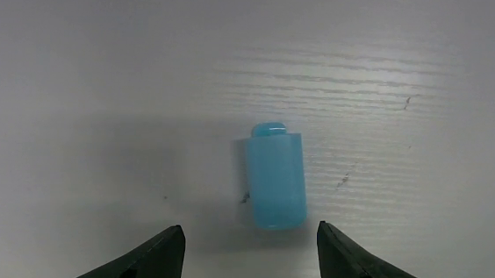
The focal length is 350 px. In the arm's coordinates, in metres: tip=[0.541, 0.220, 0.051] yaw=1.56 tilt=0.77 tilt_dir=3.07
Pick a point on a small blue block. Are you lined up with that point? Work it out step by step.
Small blue block: pixel (276, 187)
Spot straight below the gripper: (249, 226)
Error right in the picture ≈ 0.011 m
Error up in the picture ≈ 0.019 m
Picture right, in the arm's axes = (cos(yaw), sin(yaw)) = (cos(1.56), sin(1.56)) = (0.011, 1.000)
Picture up, in the arm's axes = (-sin(yaw), cos(yaw)) = (-1.000, 0.011)
Move = error right × picture right + error up × picture up = 0.011 × (0.011, 1.000) + 0.019 × (-1.000, 0.011) = (-0.019, 0.011) m
New position = tip + move = (0.541, 0.220) + (-0.019, 0.011) = (0.522, 0.231) m
Length of the move = √((-0.019)² + 0.011²) = 0.022 m
Lined up (within 0.02 m)? 0.022 ≥ 0.02, so no
